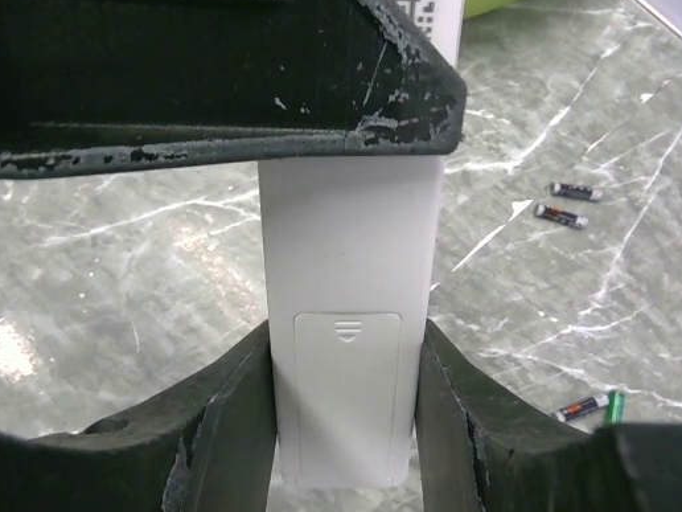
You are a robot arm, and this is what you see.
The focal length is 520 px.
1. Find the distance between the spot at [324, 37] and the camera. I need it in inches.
Roughly 3.1in from the viewpoint.
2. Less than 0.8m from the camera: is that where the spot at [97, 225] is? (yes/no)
yes
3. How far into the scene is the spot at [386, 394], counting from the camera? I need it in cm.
I'd say 12.4cm.
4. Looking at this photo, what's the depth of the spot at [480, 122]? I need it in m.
0.450m or so.
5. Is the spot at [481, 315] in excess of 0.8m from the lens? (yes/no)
no
